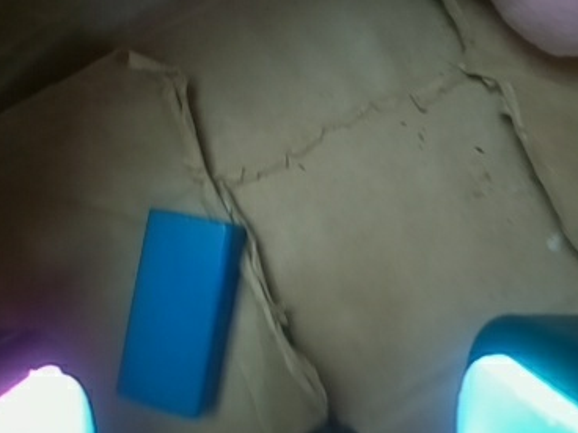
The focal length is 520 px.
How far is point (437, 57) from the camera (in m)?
0.18
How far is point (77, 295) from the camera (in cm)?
18.8
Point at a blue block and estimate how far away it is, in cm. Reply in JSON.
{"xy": [189, 269], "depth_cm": 17.5}
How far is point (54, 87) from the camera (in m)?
0.19
